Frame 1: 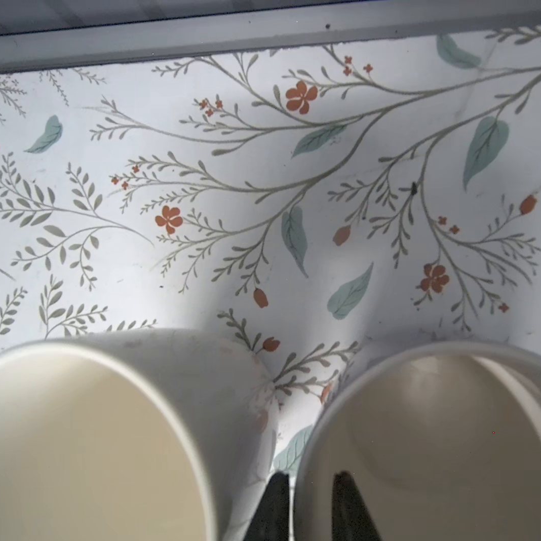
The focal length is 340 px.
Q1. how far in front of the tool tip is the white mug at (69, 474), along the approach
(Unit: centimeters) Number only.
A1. 1.6

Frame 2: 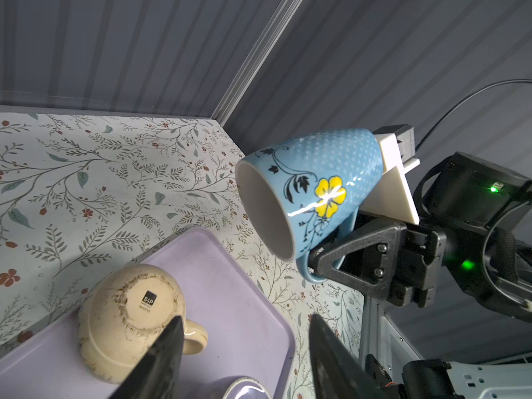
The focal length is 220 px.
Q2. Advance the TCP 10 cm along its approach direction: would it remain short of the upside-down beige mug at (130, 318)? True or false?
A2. False.

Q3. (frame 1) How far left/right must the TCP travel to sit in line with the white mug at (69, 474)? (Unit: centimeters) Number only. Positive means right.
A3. -8.0

